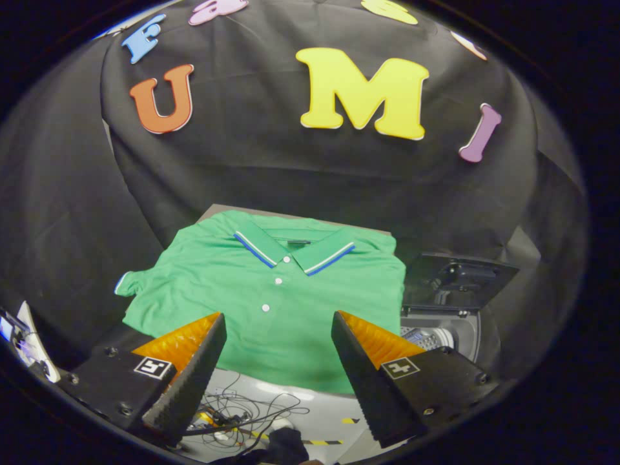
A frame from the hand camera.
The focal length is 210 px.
does pixel (407, 147) exceed 40 in in distance from the camera
1) Yes
2) No

2)

Depth to pixel (227, 238), please.
1) 11.4 in
2) 7.3 in
3) 17.7 in

1)

Estimate the distance from the camera to pixel (302, 137).
1) 21.6 in
2) 31.4 in

1)

Please give distance of pixel (302, 137) from pixel (413, 301).
1) 6.1 in
2) 23.6 in
3) 3.1 in
4) 12.0 in

2)

What distance separates pixel (215, 342) from the camera?
1) 4.1 in
2) 2.0 in

1)

is pixel (405, 105) more distant from the lens than pixel (347, 365)
1) Yes
2) No

1)

How far into the scene is pixel (413, 301), counting from the camera?
1) 72.0 in
2) 18.3 in
3) 36.3 in
4) 142.8 in

2)

How much is the distance from pixel (347, 365) to pixel (215, 342)?
1) 2.0 in
2) 3.4 in
3) 5.7 in

2)

